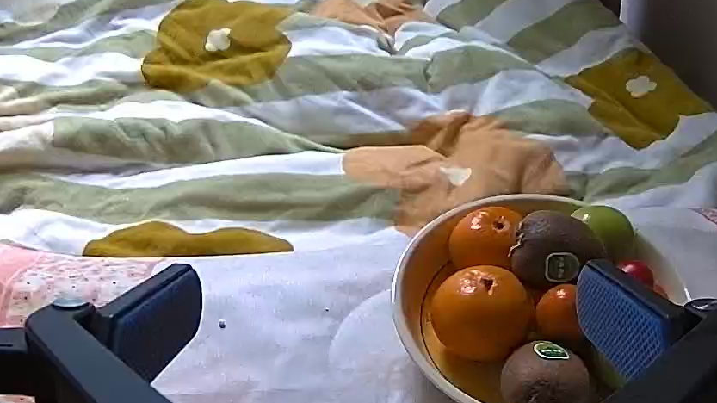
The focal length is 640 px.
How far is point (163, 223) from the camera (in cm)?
74.3
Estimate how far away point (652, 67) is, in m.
1.015
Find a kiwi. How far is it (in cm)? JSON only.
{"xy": [553, 244], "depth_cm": 37.1}
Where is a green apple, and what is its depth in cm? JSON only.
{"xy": [606, 220], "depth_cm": 41.6}
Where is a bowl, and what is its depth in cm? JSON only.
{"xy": [472, 384], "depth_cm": 35.7}
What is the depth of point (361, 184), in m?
0.782
